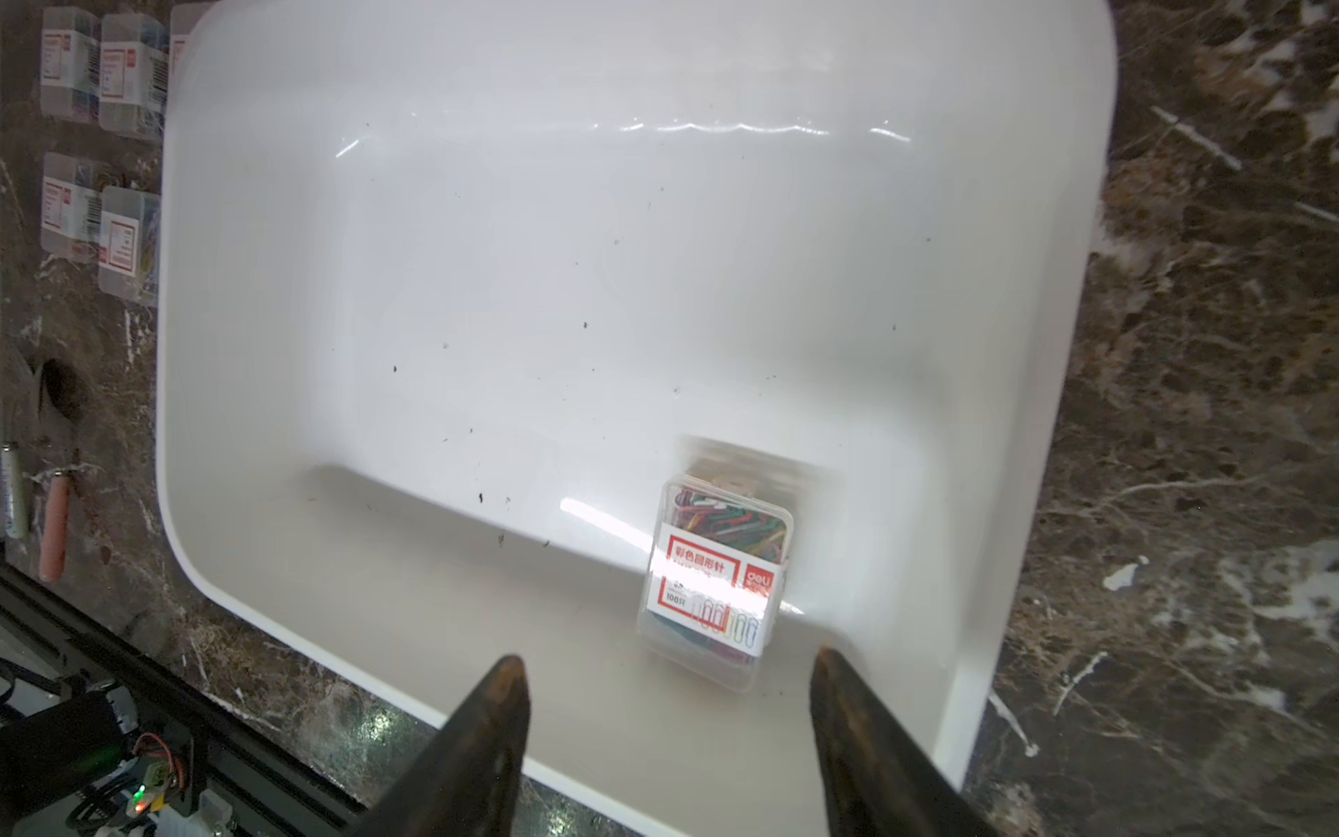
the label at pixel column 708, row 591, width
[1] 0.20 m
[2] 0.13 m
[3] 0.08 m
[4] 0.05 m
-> [4]
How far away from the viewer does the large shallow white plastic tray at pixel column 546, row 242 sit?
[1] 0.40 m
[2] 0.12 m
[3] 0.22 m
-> [3]
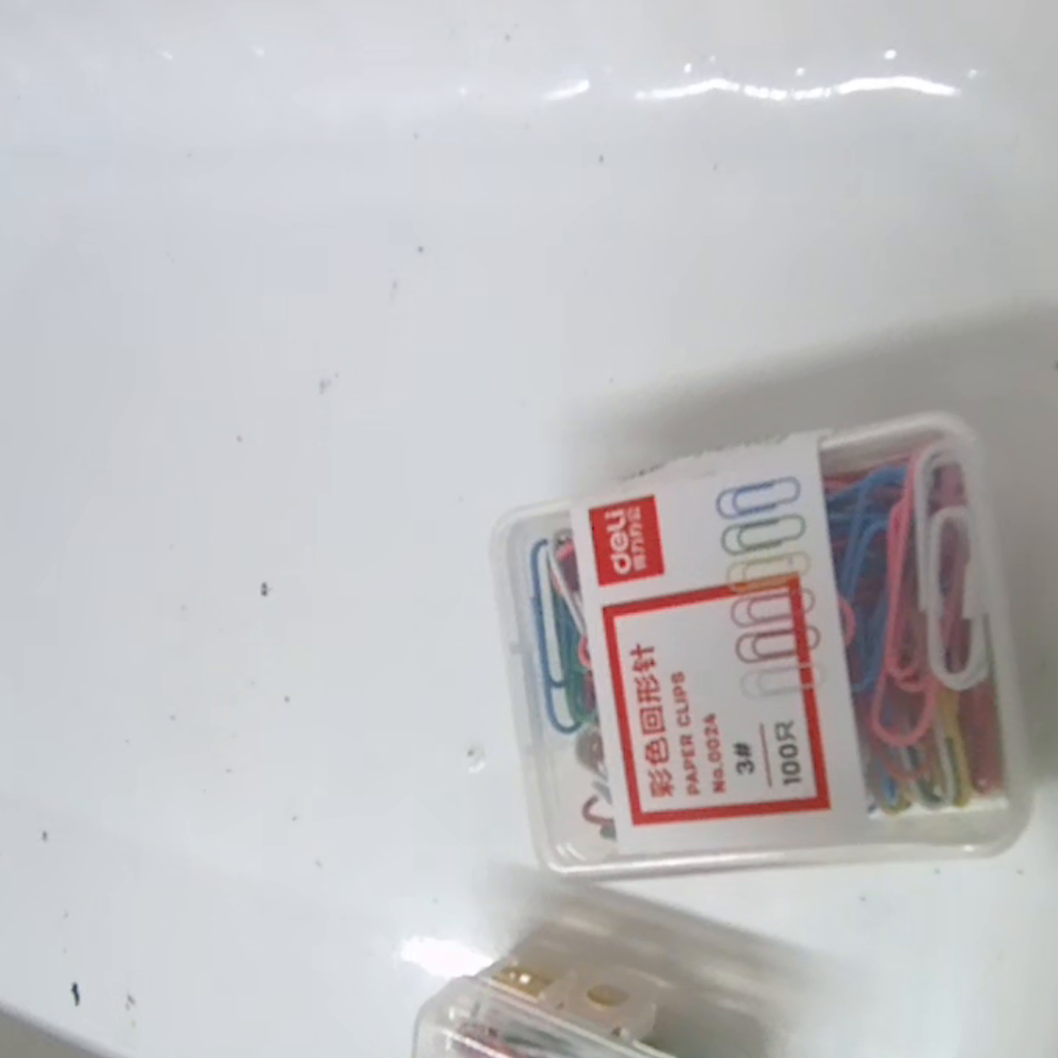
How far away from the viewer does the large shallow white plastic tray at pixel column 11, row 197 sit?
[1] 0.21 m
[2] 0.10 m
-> [1]
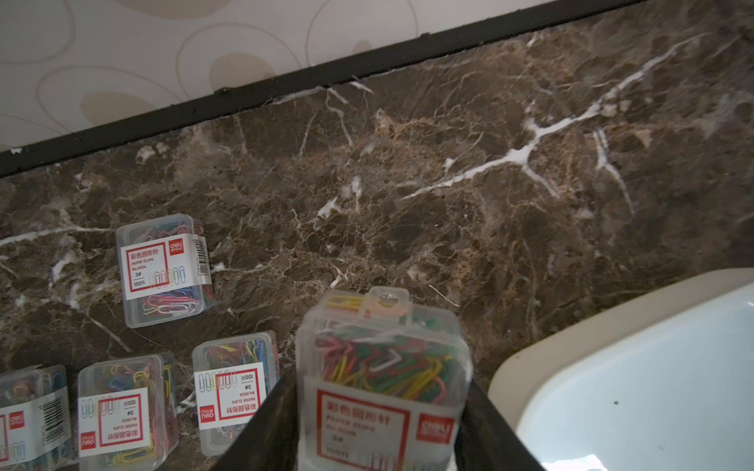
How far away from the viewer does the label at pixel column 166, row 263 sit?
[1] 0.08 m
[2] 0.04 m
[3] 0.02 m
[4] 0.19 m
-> [4]
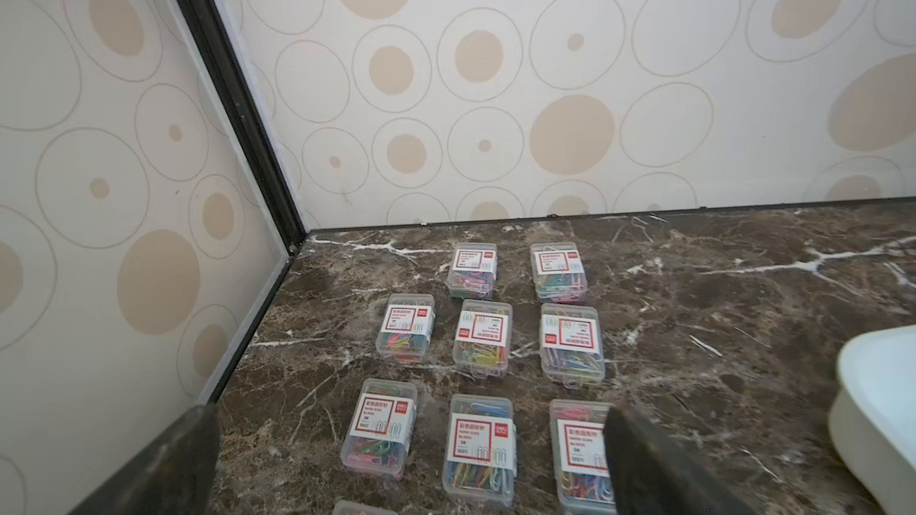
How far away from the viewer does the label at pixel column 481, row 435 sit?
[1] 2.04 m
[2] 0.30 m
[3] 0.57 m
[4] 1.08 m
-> [2]
